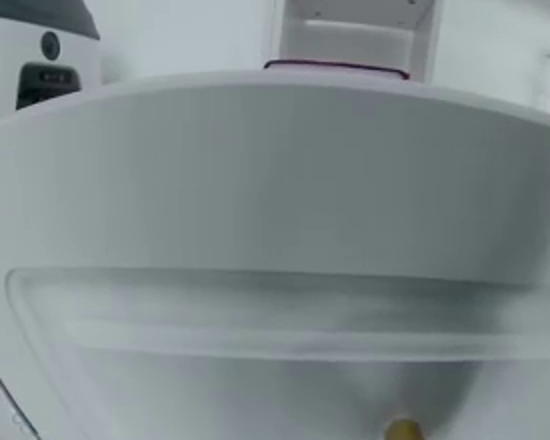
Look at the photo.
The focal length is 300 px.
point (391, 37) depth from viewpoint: 68.9 centimetres
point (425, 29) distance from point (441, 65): 17.5 centimetres
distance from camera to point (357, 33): 70.8 centimetres
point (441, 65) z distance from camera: 67.4 centimetres
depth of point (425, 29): 54.1 centimetres
